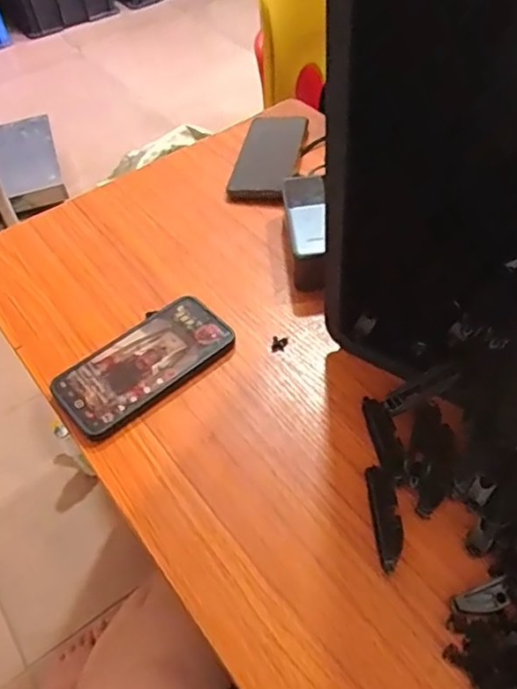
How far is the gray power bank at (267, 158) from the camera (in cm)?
74.5
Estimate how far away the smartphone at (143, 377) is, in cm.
54.6
